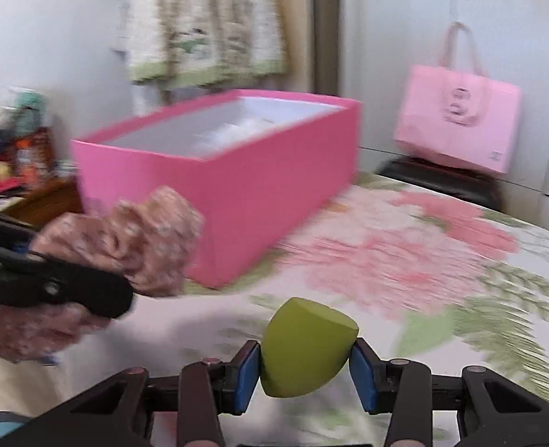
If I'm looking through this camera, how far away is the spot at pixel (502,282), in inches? About 10.7 in
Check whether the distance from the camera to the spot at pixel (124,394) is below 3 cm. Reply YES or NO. NO
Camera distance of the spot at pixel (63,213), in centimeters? About 109.7 cm
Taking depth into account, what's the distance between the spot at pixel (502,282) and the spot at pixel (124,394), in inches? About 12.5 in
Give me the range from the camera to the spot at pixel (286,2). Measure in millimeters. About 1150 mm
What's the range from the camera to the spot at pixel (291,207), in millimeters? About 335 mm
